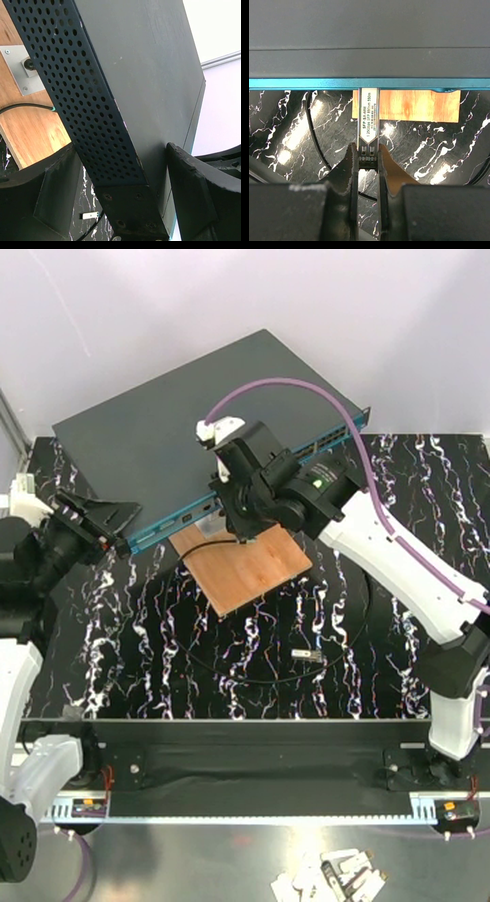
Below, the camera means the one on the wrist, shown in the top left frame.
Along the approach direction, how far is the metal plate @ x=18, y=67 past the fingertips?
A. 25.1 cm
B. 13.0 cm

A.

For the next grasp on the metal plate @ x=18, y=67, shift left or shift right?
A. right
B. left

B.

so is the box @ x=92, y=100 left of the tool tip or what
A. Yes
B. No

A.

